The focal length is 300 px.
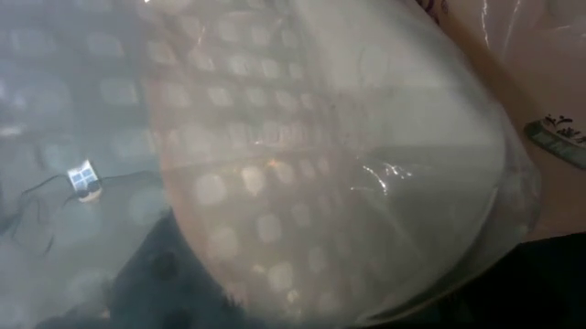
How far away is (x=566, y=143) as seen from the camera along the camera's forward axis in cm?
9.9

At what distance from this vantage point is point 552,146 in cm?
10.4
